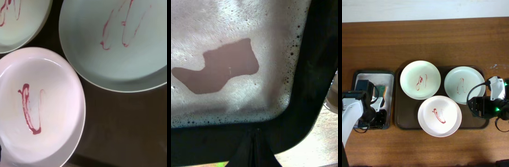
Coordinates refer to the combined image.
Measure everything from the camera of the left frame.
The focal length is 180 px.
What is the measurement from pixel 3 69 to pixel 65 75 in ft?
0.344

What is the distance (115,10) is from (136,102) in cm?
12.7

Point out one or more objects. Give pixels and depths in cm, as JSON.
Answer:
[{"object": "white plate", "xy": [29, 110], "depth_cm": 27.5}]

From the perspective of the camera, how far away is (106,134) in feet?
0.802

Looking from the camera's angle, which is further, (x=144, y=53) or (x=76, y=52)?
(x=76, y=52)

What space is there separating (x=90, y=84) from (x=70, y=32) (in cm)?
8.2

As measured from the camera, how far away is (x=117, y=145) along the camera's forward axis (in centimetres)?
23.8

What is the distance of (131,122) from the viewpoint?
0.235 meters

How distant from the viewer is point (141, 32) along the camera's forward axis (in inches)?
9.31

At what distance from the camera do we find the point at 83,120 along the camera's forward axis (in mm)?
229

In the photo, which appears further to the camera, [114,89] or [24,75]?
[24,75]

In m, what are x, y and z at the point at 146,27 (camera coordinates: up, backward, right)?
(0.072, -0.235, 0.081)

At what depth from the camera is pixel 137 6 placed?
0.241 meters

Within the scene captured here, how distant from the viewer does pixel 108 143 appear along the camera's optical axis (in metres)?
0.243

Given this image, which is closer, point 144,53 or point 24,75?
point 144,53

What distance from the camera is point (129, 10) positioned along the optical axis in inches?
9.59

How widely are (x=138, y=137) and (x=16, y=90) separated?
0.633 ft

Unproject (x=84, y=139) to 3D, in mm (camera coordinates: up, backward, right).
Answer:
(-77, -254, 2)
